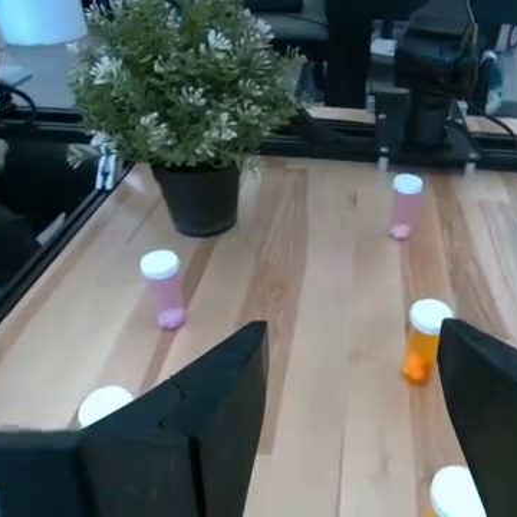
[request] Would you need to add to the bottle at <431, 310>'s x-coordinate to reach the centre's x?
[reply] no
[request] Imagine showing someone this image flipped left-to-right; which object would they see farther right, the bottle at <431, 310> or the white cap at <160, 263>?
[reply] the white cap
